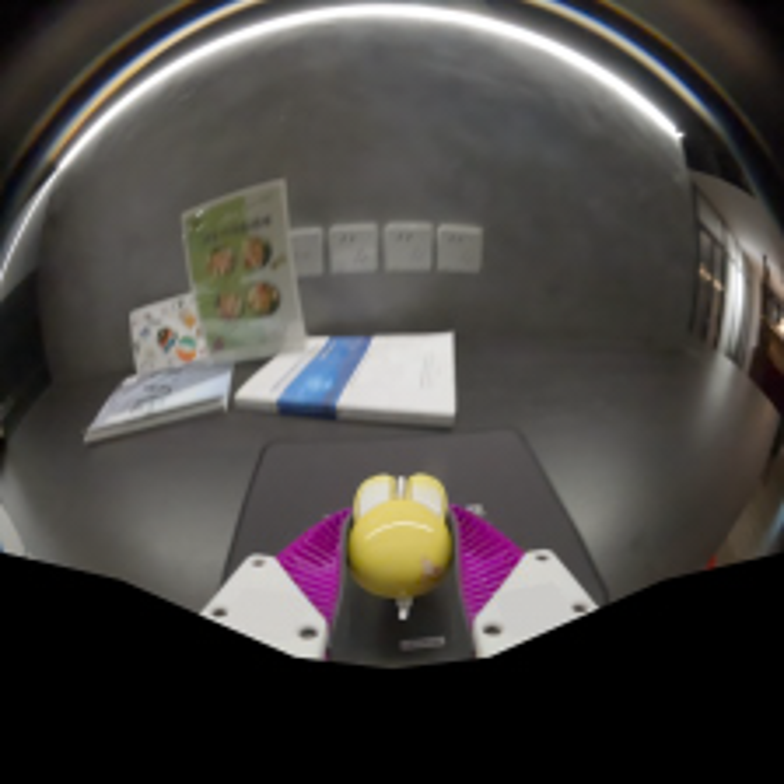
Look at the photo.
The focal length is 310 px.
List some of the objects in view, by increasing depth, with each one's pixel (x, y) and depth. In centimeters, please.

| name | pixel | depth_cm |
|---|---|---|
| black mat | [295, 484] | 27.8 |
| white and blue book | [190, 390] | 42.7 |
| white and blue book | [393, 376] | 43.2 |
| green menu sign | [243, 281] | 46.5 |
| white wall socket | [306, 246] | 51.4 |
| white patterned card | [169, 334] | 51.6 |
| white wall socket | [351, 246] | 52.5 |
| white wall socket | [407, 246] | 53.5 |
| white wall socket | [460, 250] | 54.3 |

